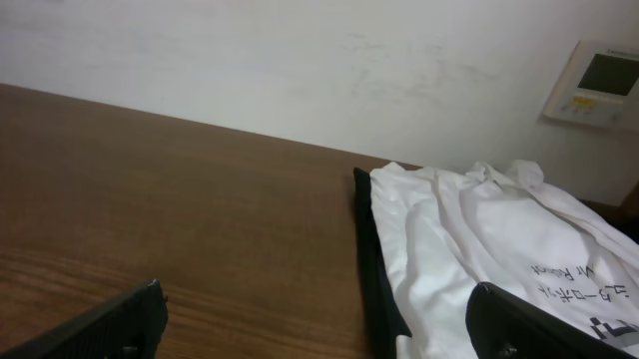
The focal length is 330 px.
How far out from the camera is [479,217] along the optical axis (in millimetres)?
401

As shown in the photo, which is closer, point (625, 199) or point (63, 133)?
point (63, 133)

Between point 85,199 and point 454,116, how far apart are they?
0.571 m

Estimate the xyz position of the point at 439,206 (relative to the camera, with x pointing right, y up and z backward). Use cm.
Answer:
(15.7, -3.6, -41.4)

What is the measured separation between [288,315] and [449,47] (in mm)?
474

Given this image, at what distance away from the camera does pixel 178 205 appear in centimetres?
40.1

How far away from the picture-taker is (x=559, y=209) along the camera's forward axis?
1.267 feet

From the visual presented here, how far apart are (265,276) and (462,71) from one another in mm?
457

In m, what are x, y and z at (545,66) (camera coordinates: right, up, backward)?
(0.370, 0.182, -0.518)

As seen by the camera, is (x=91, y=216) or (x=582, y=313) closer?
(x=582, y=313)

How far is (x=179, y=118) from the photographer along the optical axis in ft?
2.090

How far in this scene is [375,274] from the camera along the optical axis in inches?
12.80

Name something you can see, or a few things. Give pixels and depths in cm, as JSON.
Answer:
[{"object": "wall panel", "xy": [604, 82], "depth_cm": 51.1}]

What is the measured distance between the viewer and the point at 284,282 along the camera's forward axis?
321 mm

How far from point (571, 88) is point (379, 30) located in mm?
327

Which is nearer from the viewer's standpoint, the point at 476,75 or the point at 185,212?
the point at 185,212

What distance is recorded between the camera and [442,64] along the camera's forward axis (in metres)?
0.535

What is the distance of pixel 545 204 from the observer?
1.308 feet
